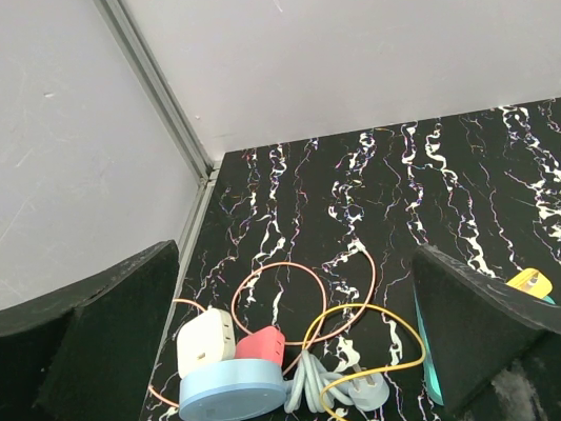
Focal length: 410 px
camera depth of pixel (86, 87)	54.8cm
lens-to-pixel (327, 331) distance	47.6cm
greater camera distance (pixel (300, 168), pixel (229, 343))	pixel (300, 168)
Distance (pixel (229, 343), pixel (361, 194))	31.7cm
